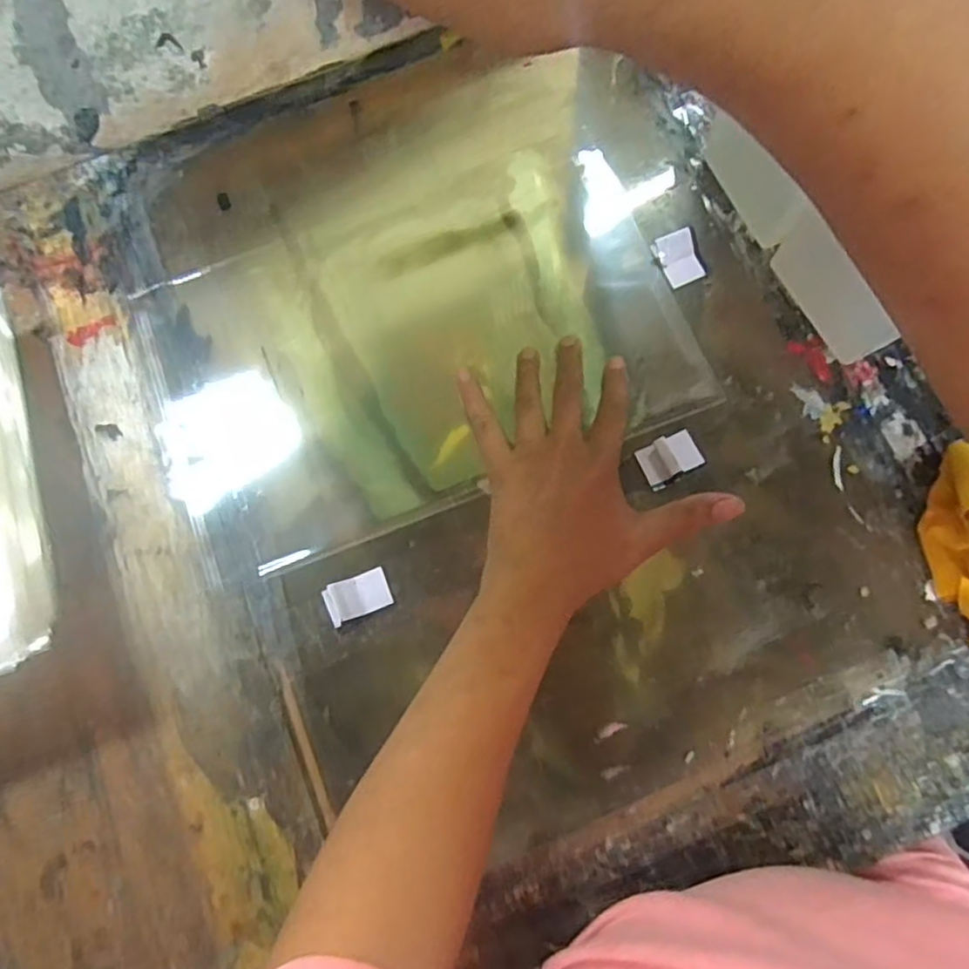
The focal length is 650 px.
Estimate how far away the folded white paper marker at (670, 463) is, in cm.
44.4
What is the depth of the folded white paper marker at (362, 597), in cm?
43.9
